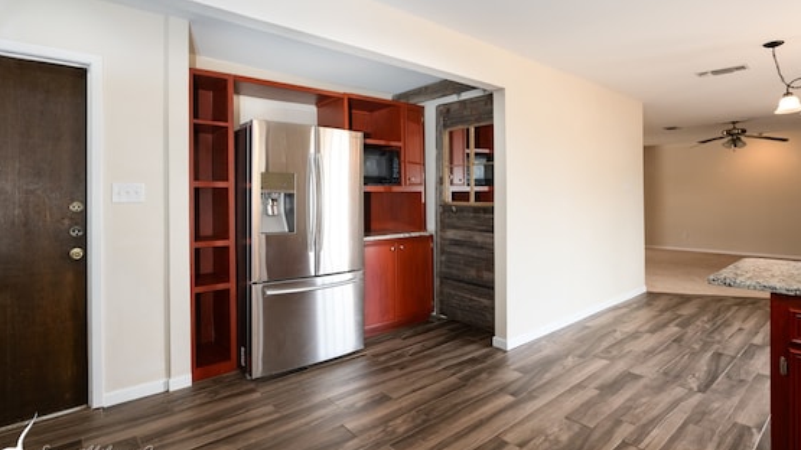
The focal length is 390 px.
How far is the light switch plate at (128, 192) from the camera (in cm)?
244.9
